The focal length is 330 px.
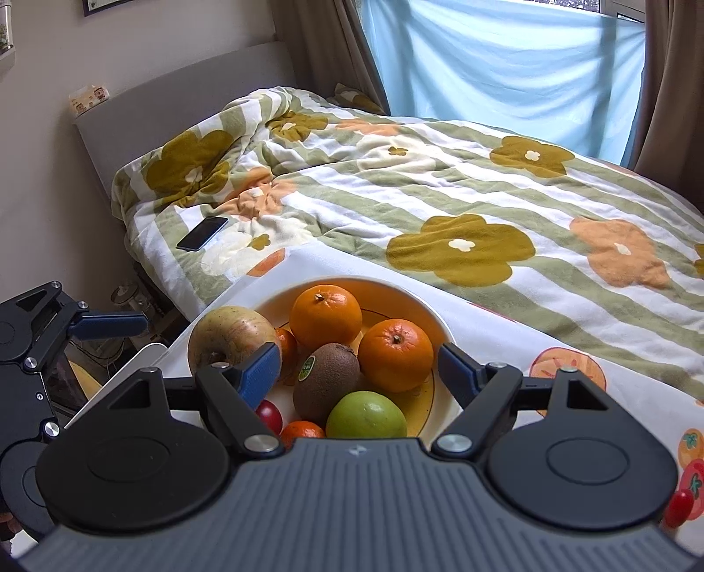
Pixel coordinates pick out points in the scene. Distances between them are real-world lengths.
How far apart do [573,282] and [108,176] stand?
133.8cm

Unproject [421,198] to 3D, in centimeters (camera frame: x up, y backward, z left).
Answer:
(18.6, -81.0, -16.7)

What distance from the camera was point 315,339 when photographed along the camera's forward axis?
10.12 inches

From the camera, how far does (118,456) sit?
4.3 cm

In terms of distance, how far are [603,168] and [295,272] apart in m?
1.03

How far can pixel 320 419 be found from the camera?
8.36 inches

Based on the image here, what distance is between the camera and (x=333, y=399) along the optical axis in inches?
8.36

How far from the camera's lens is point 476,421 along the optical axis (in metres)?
0.07

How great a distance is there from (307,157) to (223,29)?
2.835ft

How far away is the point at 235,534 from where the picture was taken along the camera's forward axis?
1.32 inches

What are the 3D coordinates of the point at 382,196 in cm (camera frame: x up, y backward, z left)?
(19.4, -82.9, -6.8)

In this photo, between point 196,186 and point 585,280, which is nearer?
point 585,280

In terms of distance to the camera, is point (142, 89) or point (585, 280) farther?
point (142, 89)

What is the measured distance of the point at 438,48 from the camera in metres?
1.20

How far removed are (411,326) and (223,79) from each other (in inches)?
53.37

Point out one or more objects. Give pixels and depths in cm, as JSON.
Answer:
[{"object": "white cloth", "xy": [506, 343], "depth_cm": 27.4}, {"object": "flowered blanket", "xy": [440, 198], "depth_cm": 80.6}]

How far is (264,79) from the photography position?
4.242 feet

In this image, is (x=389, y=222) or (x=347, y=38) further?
(x=347, y=38)
